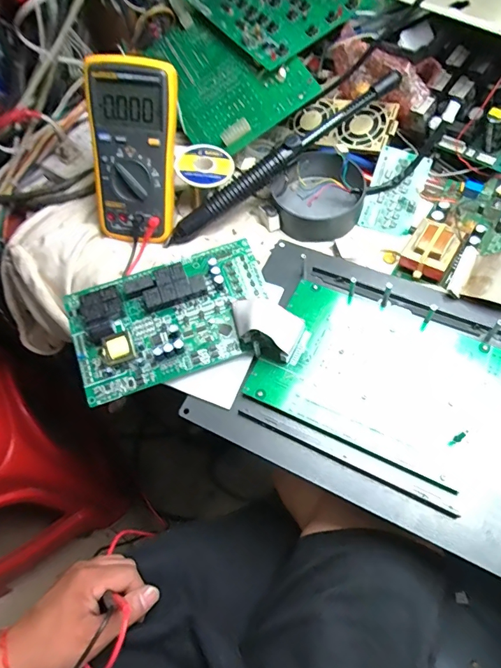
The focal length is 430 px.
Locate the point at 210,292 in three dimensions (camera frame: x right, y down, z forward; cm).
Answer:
(-4.0, -4.2, 43.1)

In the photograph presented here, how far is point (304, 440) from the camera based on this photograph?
0.387m

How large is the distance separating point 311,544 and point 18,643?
26.8 cm

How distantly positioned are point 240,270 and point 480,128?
0.329 metres

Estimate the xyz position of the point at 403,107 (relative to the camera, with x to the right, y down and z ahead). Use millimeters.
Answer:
(179, -265, 500)

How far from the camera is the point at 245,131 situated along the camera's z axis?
50.0 cm

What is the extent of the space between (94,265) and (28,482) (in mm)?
413

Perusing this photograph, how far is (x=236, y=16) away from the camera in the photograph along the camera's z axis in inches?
20.45

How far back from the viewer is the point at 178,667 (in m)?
0.381

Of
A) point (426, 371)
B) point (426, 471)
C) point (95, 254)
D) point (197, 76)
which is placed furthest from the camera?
point (197, 76)

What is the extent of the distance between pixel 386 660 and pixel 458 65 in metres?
0.604

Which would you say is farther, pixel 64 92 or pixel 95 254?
pixel 64 92

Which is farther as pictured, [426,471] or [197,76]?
[197,76]

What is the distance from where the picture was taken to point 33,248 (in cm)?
49.0

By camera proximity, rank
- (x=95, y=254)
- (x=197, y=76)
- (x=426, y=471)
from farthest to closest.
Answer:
(x=197, y=76) → (x=95, y=254) → (x=426, y=471)

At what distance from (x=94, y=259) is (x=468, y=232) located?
0.416 meters

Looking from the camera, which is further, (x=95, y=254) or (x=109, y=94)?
(x=95, y=254)

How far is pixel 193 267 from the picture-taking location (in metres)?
0.443

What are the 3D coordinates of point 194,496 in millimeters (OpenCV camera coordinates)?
(-137, 398, 1047)

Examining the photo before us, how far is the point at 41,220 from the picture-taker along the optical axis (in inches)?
19.63

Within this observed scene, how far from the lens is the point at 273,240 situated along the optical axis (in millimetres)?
495

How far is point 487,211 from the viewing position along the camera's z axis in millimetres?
479
